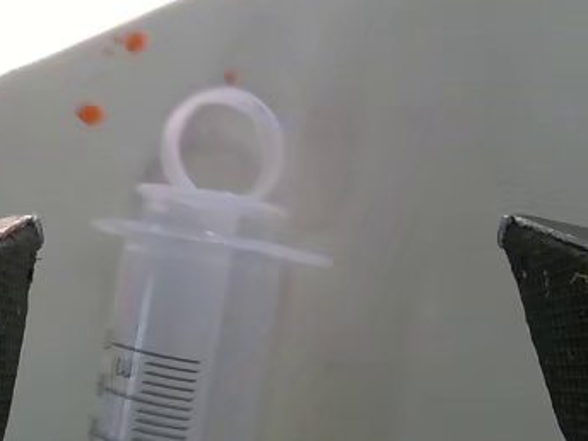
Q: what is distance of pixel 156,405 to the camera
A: 13 cm.
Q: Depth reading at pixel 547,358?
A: 10 cm.
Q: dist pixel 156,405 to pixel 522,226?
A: 7 cm.
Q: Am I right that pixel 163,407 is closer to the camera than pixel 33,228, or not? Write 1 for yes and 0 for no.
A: 0
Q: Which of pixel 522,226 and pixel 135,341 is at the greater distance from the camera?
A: Pixel 135,341.
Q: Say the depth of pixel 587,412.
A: 9 cm.
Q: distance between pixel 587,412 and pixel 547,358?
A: 1 cm.
